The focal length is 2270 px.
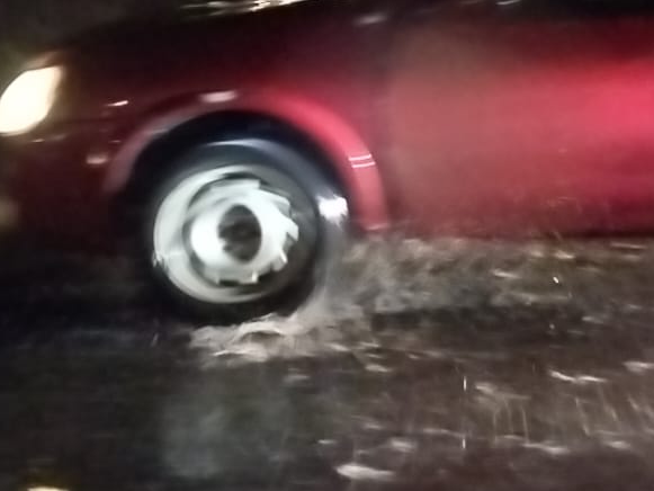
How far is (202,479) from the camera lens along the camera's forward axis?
679 centimetres

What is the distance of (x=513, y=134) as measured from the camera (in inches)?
328

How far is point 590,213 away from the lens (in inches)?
331

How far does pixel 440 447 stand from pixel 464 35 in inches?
75.6

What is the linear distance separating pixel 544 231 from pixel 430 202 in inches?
17.5

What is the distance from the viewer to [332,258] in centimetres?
849

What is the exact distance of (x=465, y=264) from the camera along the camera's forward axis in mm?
9578

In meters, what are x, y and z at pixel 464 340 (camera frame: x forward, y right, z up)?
(8.34, 0.50, -0.35)

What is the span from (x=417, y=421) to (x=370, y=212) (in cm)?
137

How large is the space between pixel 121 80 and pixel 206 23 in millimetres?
406

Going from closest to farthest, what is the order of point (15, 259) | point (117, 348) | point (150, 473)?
point (150, 473) < point (117, 348) < point (15, 259)

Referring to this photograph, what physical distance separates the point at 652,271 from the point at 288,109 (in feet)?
6.37

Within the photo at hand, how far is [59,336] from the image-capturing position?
28.4 ft

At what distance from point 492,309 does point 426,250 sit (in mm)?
1019

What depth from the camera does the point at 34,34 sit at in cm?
1734

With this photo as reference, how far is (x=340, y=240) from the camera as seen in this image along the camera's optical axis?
8.50 metres

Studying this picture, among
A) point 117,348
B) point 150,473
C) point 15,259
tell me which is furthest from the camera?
point 15,259

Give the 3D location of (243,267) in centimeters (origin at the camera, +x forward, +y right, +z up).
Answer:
(853, -31, -8)

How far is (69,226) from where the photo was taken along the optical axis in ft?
28.1

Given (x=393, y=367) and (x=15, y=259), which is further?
(x=15, y=259)

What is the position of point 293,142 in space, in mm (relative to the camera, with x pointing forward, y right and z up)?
(8424, -125, 382)
